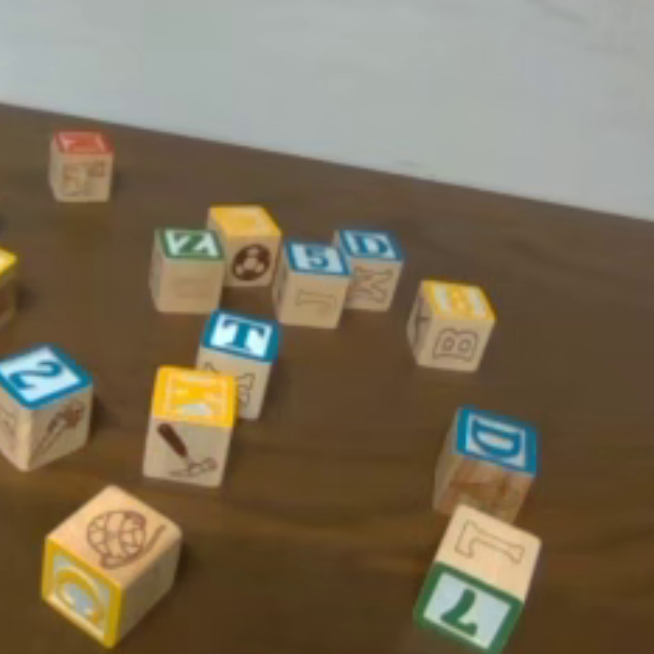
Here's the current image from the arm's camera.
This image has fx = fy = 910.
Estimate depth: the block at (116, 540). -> About 10.8 inches.
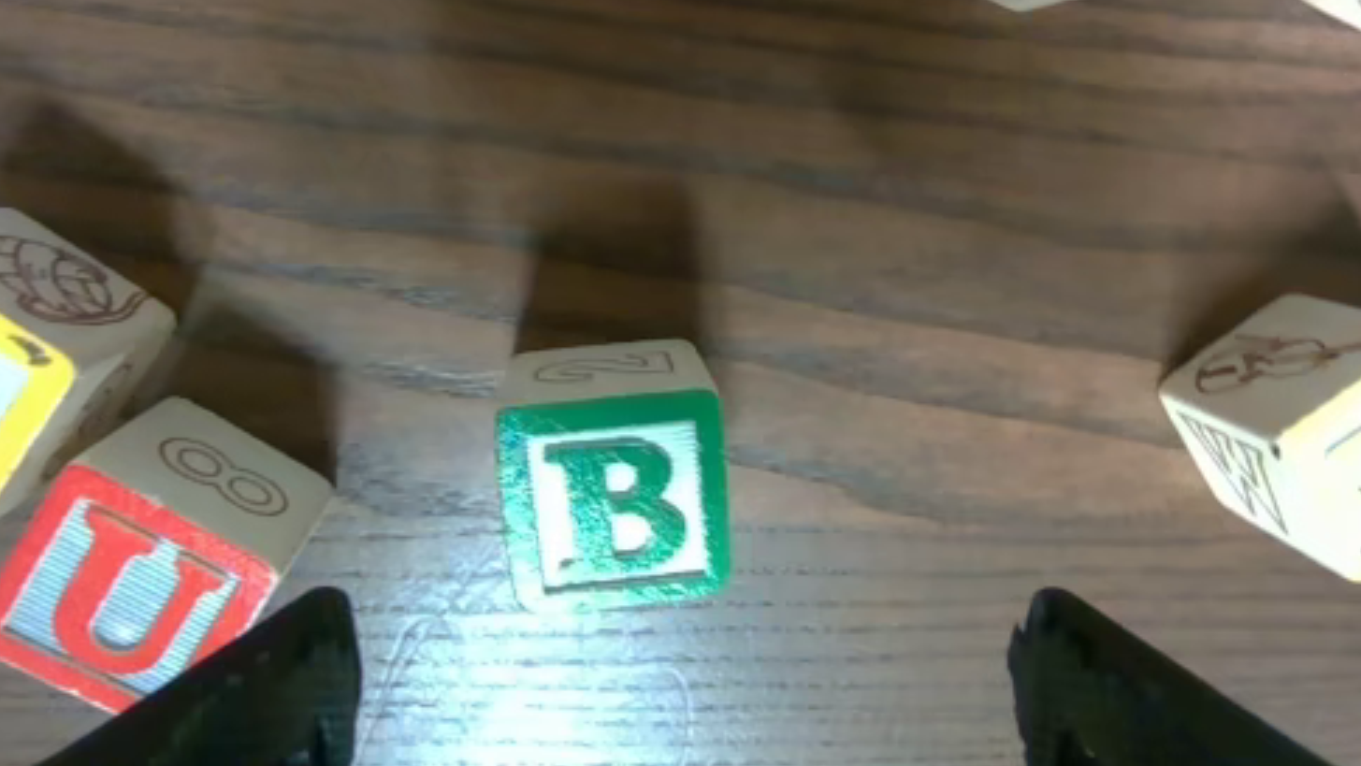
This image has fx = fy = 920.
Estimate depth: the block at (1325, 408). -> About 5.2 inches.
